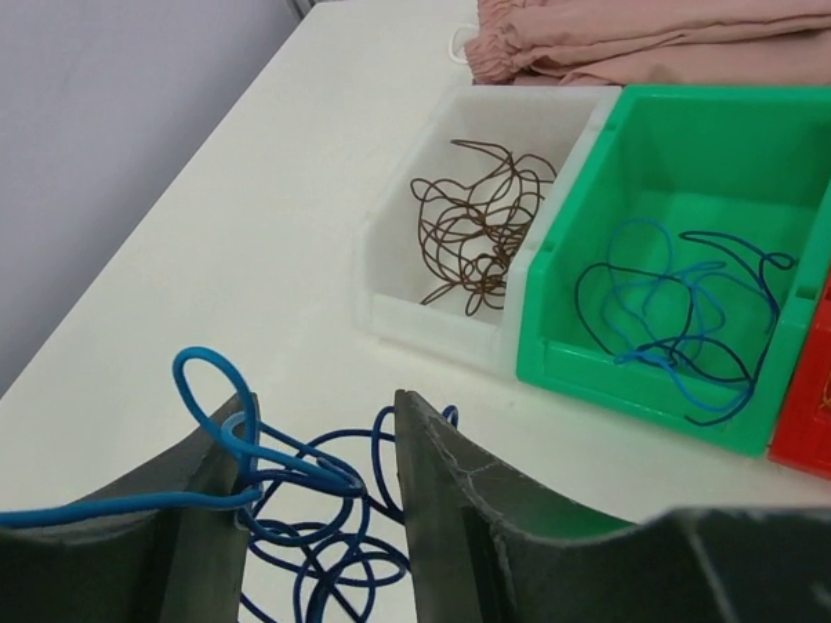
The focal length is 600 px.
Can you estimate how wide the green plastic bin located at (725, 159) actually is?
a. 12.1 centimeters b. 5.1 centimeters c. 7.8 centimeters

a

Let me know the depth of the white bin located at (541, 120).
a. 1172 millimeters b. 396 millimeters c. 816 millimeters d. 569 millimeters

b

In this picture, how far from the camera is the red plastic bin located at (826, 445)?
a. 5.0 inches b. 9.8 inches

b

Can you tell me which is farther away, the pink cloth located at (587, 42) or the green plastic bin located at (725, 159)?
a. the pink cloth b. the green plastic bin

a

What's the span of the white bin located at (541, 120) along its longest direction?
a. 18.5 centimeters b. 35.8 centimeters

a

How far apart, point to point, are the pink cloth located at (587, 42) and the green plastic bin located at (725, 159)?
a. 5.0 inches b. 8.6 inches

a

